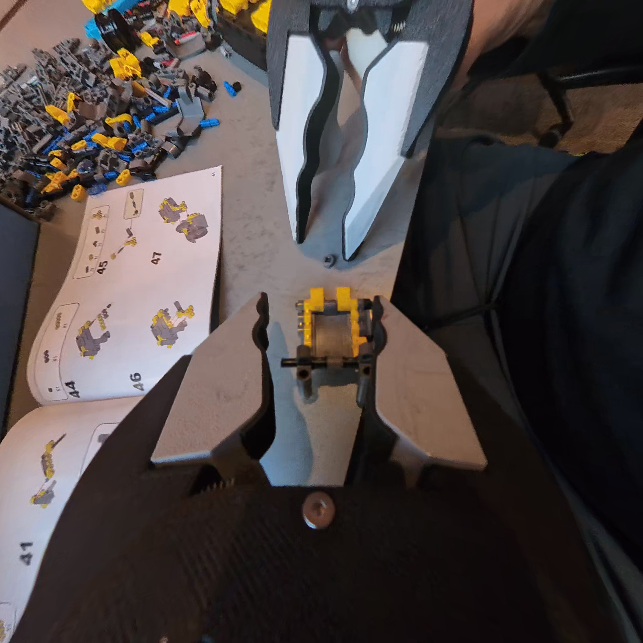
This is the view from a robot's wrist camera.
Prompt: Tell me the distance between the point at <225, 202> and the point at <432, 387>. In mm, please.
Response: 207 mm

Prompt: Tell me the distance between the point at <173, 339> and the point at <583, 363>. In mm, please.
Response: 246 mm

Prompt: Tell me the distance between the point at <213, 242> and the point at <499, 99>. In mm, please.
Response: 1348 mm

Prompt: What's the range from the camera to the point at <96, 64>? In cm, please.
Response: 28.5 cm

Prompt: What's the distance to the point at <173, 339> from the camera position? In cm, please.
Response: 17.0 cm

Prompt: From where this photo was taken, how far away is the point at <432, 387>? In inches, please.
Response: 3.1 in

